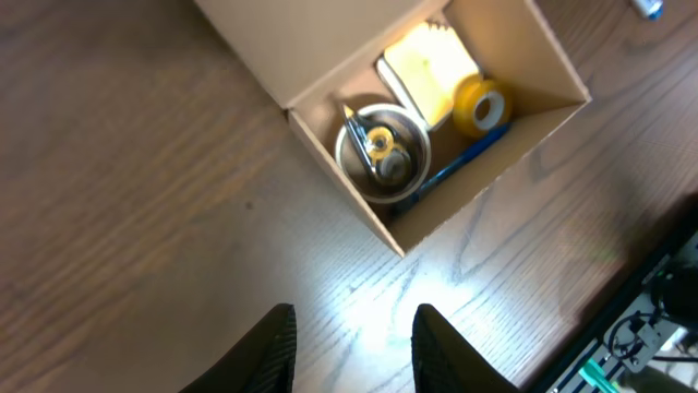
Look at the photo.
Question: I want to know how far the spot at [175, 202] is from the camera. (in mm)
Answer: 324 mm

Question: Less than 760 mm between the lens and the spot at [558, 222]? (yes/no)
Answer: yes

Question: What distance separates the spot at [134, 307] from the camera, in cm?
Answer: 32.7 cm

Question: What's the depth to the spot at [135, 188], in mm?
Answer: 318 mm

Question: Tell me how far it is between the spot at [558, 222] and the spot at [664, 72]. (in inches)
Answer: 8.2 in

